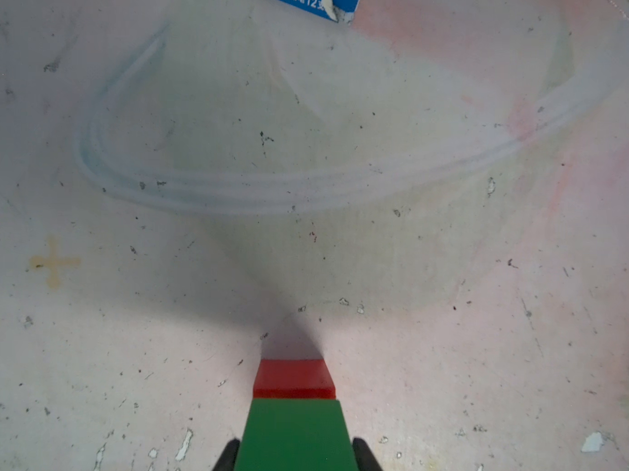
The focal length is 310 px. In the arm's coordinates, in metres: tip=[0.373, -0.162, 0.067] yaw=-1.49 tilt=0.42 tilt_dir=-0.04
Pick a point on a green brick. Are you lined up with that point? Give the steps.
Green brick: at (294, 440)
Where the gripper would land: (295, 443)
Gap right in the picture ≈ 0.000 m
Gap up in the picture ≈ 0.008 m
Picture right, in the arm's axes = (cos(yaw), sin(yaw)) = (cos(-1.49), sin(-1.49)) = (0.081, -0.997)
Picture up, in the arm's axes = (-sin(yaw), cos(yaw)) = (0.997, 0.081)
Move = gap right × picture right + gap up × picture up = 0.000 × (0.081, -0.997) + 0.008 × (0.997, 0.081) = (0.008, 0.001) m
Goal = tip + move = (0.373, -0.162) + (0.008, 0.001) = (0.381, -0.161) m
Length of the move = √(0.008² + 0.001²) = 0.008 m
Lined up (within 0.02 m)? 0.008 < 0.02, so yes
